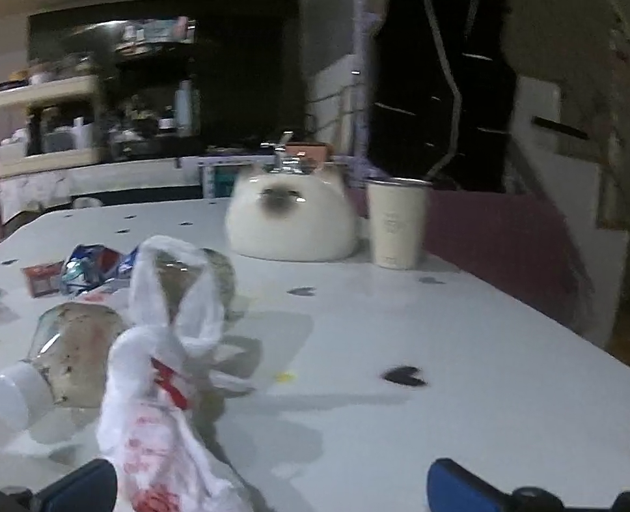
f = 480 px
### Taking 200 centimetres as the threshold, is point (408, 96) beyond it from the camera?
No.

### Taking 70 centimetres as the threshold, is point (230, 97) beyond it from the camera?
Yes.

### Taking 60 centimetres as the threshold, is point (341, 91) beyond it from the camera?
Yes.

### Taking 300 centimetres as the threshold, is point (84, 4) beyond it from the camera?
No.

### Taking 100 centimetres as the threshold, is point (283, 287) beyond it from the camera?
No.

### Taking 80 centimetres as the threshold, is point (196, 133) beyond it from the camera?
Yes.

